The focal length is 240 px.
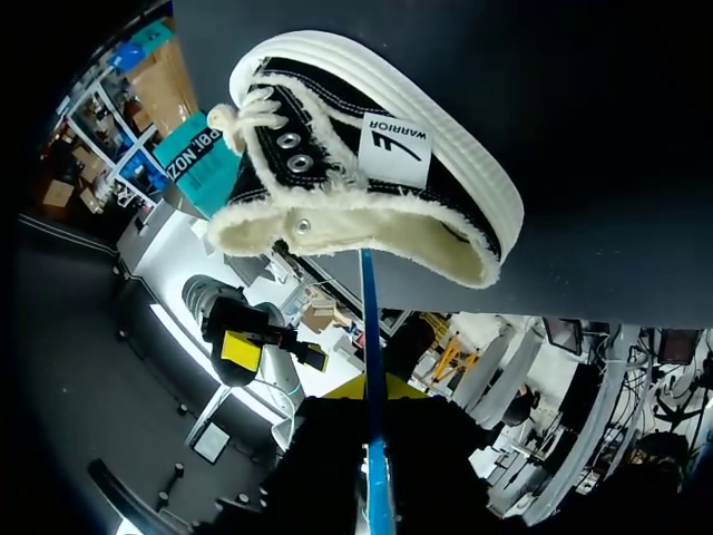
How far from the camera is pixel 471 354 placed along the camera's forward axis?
2.858 metres

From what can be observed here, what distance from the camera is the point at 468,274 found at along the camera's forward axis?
0.488 feet

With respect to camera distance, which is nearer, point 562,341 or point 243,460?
point 562,341

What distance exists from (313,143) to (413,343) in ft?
6.740

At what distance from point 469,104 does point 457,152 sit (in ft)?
0.103

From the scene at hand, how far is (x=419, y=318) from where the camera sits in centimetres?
207.3

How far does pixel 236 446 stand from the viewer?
2.490 m

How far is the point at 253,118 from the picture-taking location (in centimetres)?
8.9

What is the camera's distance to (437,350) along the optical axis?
317.6 centimetres

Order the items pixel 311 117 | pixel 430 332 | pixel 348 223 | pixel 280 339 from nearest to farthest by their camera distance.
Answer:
pixel 311 117 → pixel 348 223 → pixel 280 339 → pixel 430 332

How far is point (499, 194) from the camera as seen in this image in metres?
0.108

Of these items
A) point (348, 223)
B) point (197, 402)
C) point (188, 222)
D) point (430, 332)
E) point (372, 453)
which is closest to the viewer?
point (372, 453)

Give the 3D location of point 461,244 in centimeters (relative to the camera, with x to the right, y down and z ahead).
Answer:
(6.9, -3.0, 16.8)

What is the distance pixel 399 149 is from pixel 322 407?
109mm

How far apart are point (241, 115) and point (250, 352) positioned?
187 millimetres

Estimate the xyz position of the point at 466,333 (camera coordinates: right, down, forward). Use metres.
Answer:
(1.141, 0.596, 2.612)

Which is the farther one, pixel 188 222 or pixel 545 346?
pixel 188 222

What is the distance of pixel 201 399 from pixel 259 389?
96.6cm

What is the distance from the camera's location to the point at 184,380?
230.9 cm

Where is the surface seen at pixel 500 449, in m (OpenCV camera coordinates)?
(2.318, 2.961, 2.930)

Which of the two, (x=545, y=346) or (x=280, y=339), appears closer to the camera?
(x=280, y=339)

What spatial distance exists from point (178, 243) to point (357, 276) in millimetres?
3472

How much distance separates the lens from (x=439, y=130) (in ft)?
0.329
